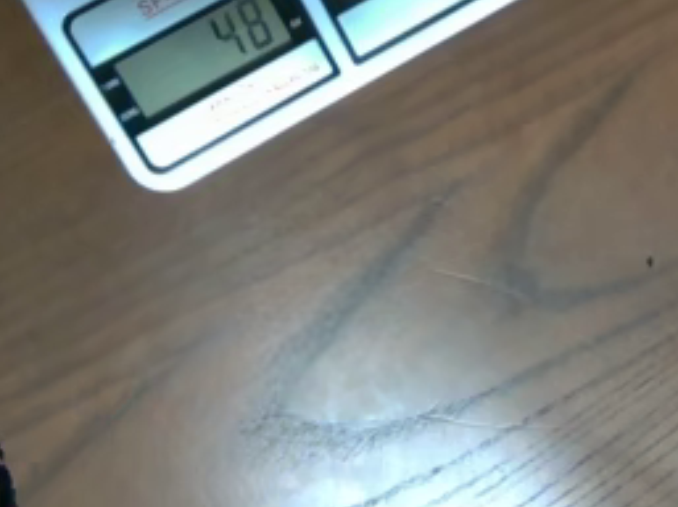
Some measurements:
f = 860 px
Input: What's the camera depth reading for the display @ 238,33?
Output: 10.7 inches.
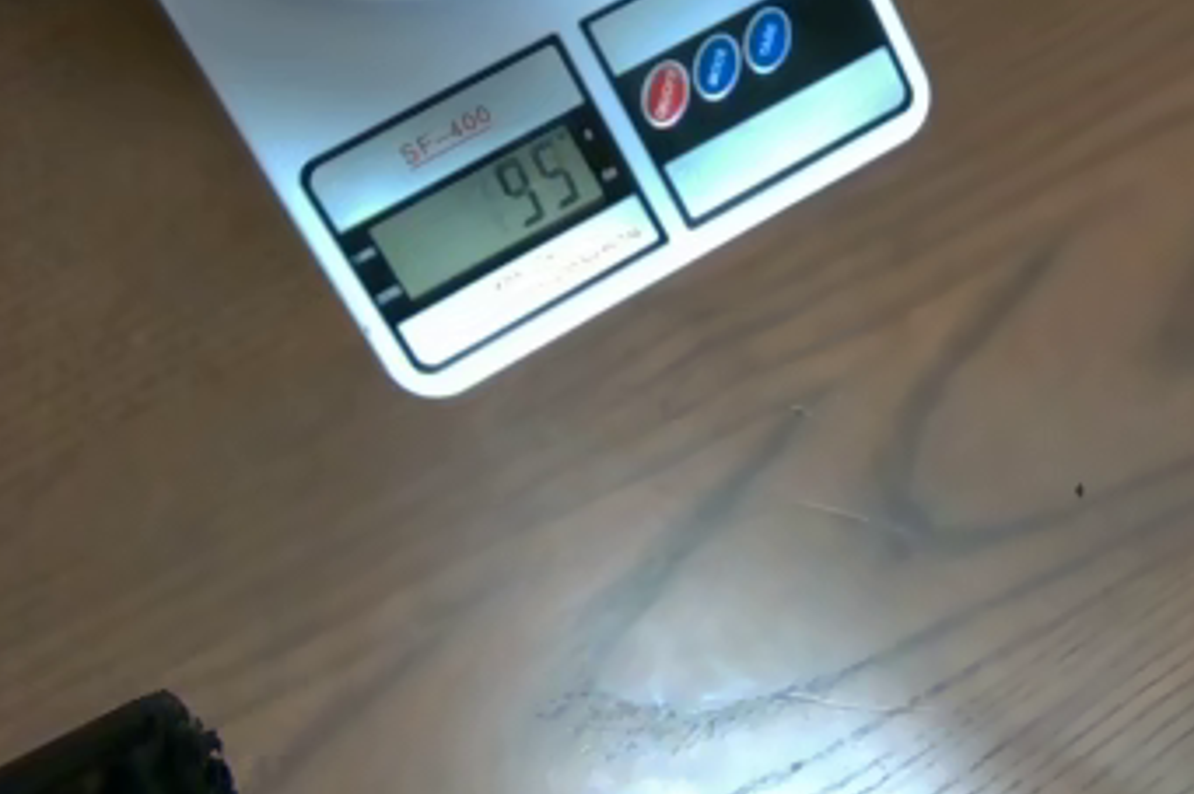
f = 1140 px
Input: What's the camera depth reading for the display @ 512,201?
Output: 10.6 inches.
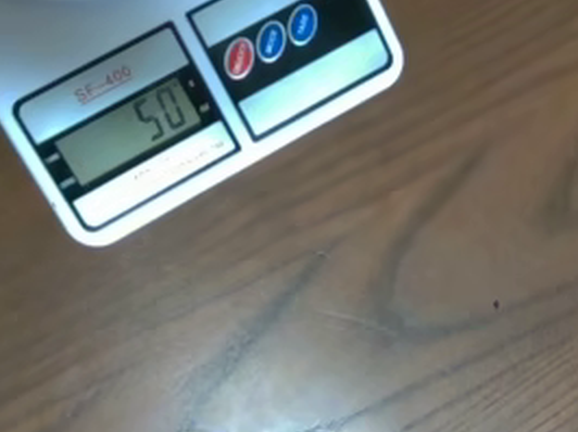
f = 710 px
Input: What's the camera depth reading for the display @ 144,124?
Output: 10.6 inches.
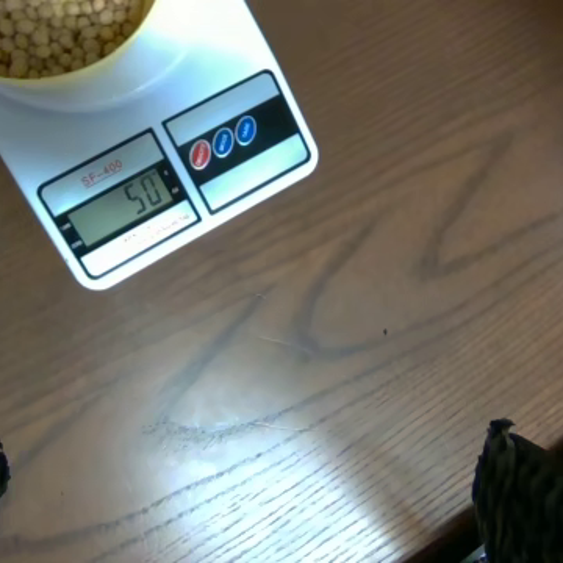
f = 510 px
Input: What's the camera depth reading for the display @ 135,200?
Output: 10.6 inches.
